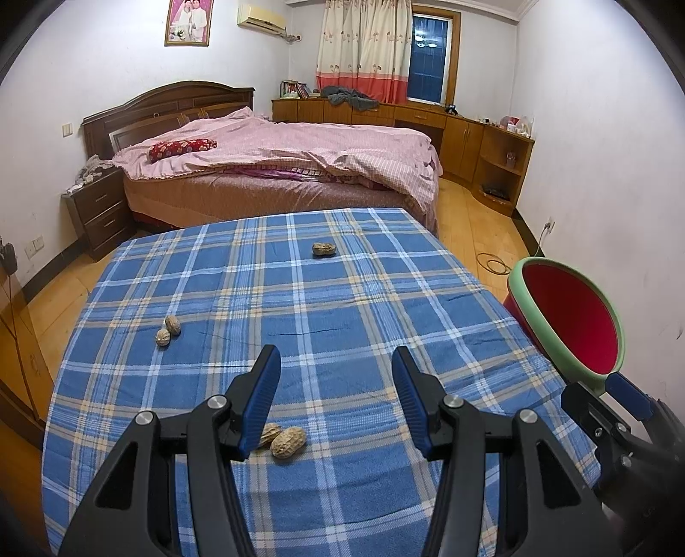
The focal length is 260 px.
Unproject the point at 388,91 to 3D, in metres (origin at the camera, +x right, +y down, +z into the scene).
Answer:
(0.611, -2.402, 2.609)

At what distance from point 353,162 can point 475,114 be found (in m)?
2.883

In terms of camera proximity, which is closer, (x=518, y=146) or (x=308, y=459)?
(x=308, y=459)

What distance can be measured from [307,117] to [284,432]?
3.574 metres

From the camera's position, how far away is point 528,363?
0.220 meters

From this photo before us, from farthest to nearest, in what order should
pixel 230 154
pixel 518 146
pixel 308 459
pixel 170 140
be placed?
1. pixel 518 146
2. pixel 170 140
3. pixel 230 154
4. pixel 308 459

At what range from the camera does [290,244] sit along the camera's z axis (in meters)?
0.376

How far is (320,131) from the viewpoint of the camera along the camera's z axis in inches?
66.28

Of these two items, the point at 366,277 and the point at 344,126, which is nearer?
the point at 366,277

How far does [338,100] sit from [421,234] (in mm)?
3105

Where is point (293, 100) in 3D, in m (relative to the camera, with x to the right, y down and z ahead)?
(-0.610, -2.427, 2.846)

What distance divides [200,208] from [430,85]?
3208mm

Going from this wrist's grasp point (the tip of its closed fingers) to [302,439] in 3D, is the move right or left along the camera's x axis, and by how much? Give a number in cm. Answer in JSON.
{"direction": "left", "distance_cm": 2.6}

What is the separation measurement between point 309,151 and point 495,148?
2174 millimetres

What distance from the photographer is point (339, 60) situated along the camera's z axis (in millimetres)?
2556

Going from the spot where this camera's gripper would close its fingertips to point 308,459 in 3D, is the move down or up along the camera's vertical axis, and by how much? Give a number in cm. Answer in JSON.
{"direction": "down", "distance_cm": 9.0}

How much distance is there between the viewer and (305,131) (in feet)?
5.510

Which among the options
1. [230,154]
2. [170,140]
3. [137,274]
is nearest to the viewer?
[137,274]

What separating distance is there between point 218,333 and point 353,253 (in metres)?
0.208

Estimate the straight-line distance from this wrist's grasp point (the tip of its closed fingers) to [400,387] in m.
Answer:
0.038

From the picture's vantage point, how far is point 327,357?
0.230m

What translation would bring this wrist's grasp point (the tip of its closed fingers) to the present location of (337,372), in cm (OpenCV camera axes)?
(-0.1, 4.2, 8.8)

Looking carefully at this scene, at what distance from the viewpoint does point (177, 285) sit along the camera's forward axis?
292 mm

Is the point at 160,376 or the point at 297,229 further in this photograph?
the point at 297,229

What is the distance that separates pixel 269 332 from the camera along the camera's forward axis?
249mm

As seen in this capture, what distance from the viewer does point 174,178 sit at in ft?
3.528

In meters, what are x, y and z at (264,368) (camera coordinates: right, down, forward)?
(-0.030, 0.034, 0.098)
